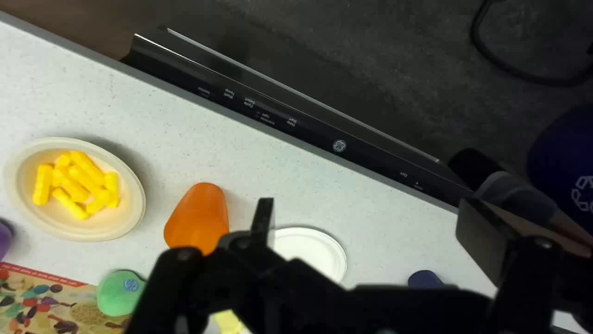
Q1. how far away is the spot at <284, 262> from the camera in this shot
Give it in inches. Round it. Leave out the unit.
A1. 4

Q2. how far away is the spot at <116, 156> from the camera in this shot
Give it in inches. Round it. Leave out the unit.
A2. 17

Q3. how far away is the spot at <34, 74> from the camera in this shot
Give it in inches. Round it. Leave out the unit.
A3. 15

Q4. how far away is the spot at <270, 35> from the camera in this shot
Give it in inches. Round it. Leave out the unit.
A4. 44

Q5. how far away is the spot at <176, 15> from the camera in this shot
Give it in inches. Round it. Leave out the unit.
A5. 42

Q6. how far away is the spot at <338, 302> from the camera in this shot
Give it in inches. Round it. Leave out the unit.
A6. 3

